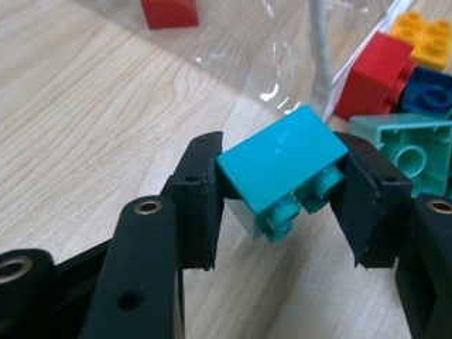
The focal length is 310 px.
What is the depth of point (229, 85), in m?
0.170
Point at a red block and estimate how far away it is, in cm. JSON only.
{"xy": [382, 68], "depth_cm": 13.3}
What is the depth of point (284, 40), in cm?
19.0
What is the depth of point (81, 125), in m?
0.155
